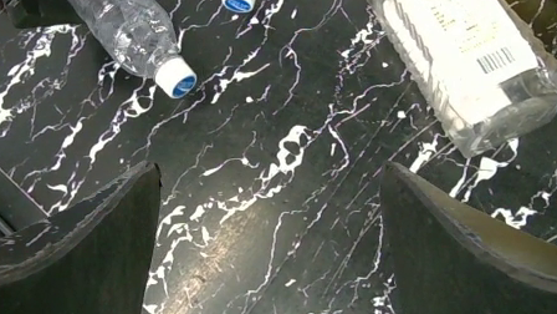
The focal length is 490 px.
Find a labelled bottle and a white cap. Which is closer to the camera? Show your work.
Labelled bottle: at (491, 84), depth ~ 32.4 cm
White cap: at (174, 76), depth ~ 42.2 cm
Compare the depths: 32.4 < 42.2
Answer: labelled bottle
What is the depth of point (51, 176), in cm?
46.6
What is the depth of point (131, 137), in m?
0.462
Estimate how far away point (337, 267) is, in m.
0.384
